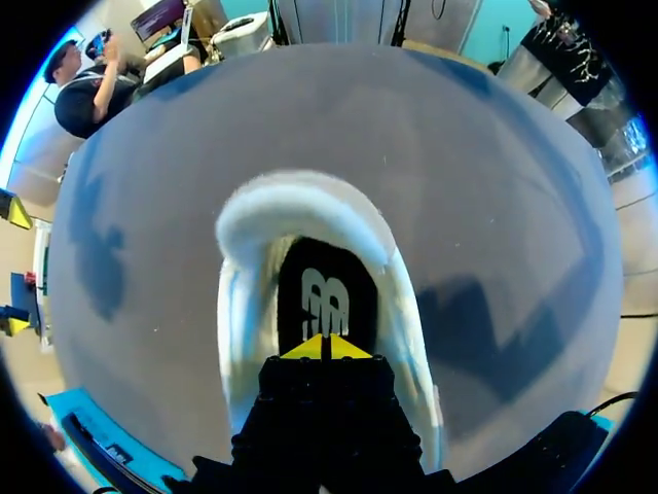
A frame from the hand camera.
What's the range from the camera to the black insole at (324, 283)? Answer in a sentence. I'd estimate 12.2 centimeters.
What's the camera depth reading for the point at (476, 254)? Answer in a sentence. I'd say 16.0 centimeters.
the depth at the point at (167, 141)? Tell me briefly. Approximately 19.8 centimeters.
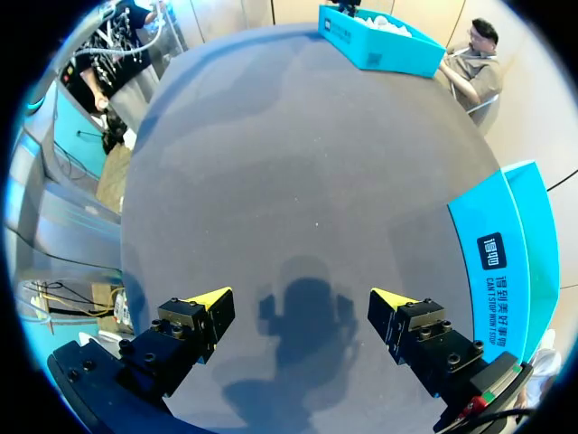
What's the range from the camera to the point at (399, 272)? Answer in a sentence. I'd estimate 24.7 centimeters.
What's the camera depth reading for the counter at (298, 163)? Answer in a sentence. I'd say 29.4 centimeters.
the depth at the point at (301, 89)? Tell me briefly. Approximately 34.7 centimeters.
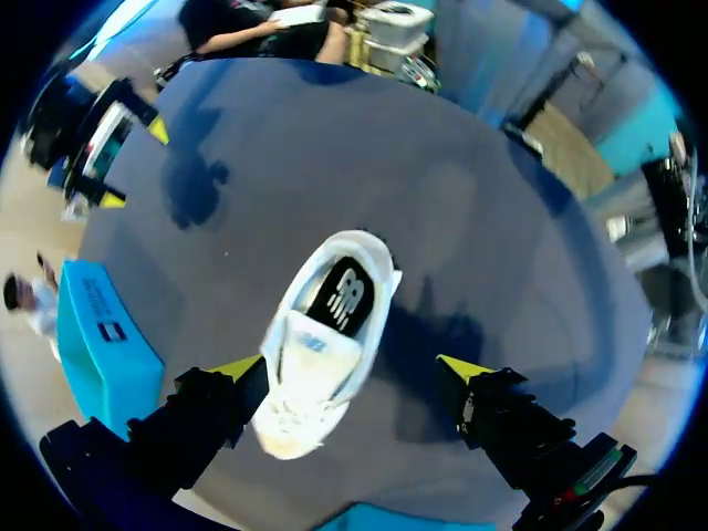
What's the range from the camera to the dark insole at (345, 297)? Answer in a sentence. I'd estimate 24.0 centimeters.
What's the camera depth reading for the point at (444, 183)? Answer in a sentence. I'd say 28.5 centimeters.
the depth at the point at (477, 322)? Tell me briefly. Approximately 26.4 centimeters.
